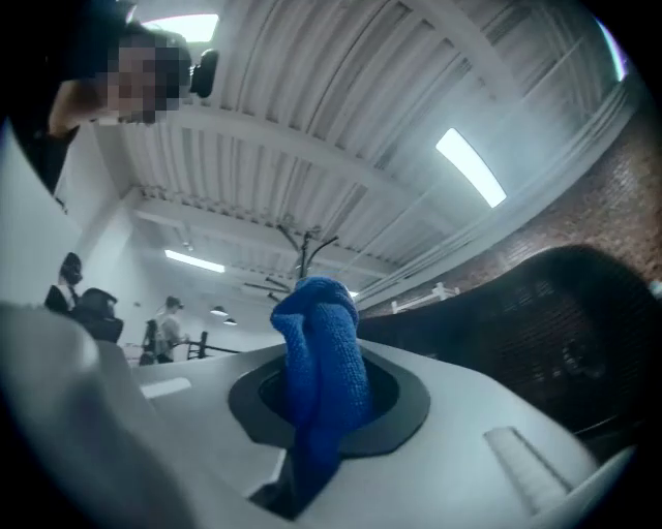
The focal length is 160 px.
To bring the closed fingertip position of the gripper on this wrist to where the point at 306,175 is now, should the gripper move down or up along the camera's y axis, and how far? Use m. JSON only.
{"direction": "up", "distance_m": 1.099}

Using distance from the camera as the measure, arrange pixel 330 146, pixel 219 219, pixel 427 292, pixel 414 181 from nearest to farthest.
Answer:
pixel 330 146, pixel 414 181, pixel 219 219, pixel 427 292

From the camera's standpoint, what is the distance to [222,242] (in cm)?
280.1

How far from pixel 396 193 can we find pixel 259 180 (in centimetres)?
169.0

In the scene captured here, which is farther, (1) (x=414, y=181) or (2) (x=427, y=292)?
(2) (x=427, y=292)

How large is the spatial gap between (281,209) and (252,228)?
632 millimetres

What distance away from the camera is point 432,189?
1.382 meters

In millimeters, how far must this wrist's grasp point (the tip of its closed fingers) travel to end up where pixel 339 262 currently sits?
2727

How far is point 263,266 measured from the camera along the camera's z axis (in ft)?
11.924

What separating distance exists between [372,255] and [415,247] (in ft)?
2.833

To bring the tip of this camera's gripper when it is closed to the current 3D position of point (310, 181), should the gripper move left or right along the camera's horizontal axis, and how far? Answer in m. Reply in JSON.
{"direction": "left", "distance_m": 0.268}

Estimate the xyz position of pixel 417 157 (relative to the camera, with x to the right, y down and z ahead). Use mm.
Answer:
(952, -1184, 1442)

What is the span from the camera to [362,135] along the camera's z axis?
4.314 ft

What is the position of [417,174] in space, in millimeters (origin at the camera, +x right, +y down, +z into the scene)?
(1024, -1072, 1615)

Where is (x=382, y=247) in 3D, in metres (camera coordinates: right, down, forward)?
(0.940, -0.281, 2.899)

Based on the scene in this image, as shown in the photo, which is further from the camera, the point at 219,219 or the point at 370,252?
the point at 370,252

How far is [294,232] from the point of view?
2611mm

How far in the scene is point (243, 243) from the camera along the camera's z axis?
2.351m

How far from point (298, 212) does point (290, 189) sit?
0.397m

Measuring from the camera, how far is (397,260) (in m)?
3.300

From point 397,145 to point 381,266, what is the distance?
7.567 feet

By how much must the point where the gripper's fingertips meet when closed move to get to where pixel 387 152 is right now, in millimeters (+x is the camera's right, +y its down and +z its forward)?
(598, -1251, 1338)

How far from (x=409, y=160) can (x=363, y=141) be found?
22.54 inches

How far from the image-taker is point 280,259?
3372 mm

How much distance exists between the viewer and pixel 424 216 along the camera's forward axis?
6.094 ft

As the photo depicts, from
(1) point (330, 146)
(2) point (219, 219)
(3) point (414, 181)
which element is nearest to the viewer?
(1) point (330, 146)

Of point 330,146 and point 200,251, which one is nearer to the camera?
point 330,146
